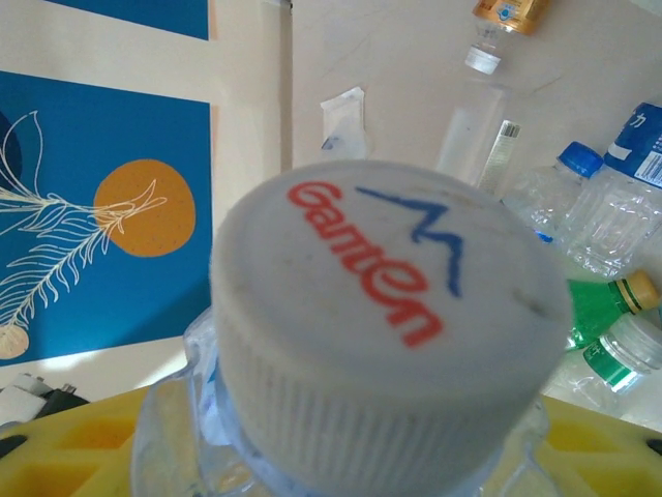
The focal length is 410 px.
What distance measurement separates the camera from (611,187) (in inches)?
11.41

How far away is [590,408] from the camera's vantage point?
32.3 centimetres

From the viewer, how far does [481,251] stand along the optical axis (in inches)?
2.60

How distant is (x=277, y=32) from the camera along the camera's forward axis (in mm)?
790

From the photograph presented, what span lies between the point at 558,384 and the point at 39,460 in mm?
373

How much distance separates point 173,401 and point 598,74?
0.41 meters

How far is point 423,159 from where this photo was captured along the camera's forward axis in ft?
1.64

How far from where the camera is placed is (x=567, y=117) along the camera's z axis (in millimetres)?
363

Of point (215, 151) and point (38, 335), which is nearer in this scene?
point (38, 335)

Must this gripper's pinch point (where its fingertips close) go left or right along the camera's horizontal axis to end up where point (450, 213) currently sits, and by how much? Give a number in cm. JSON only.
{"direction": "right", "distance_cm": 2.0}

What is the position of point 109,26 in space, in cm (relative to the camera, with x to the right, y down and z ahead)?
(-33.9, -34.2, 62.1)

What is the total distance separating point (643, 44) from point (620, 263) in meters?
0.17

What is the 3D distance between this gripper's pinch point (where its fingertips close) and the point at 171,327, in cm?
68.2

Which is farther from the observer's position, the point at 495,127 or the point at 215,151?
the point at 215,151

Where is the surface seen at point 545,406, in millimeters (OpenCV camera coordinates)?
(40, 29, 75)

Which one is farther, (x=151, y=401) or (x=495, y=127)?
(x=495, y=127)

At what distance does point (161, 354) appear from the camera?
702 mm

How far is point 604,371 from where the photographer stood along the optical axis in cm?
31.2

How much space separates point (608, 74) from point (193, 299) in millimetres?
663

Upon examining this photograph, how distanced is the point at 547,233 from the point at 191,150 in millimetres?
585

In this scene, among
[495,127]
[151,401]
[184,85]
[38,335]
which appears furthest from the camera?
[184,85]

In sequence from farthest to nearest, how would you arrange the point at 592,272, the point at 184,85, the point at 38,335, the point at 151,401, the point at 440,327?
the point at 184,85 > the point at 38,335 > the point at 592,272 > the point at 151,401 > the point at 440,327

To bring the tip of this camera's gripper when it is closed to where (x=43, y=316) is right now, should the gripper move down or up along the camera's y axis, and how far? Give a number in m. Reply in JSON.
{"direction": "down", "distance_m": 0.067}

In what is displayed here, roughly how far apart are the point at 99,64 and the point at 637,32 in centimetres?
67.5

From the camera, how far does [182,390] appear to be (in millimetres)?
80

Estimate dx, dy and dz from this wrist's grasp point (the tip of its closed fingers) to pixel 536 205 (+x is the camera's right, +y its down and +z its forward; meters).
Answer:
(0.174, -0.070, 0.247)

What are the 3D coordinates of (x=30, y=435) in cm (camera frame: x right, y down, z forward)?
(-4.8, 3.0, 6.4)
